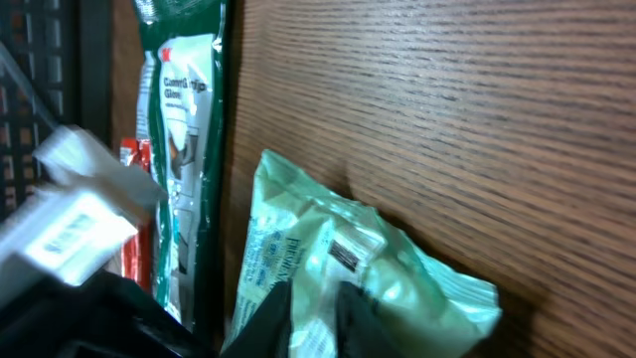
How far do the arm's fingertips sit from the packet at (x=323, y=242) in inches? Approximately 0.6 inches.
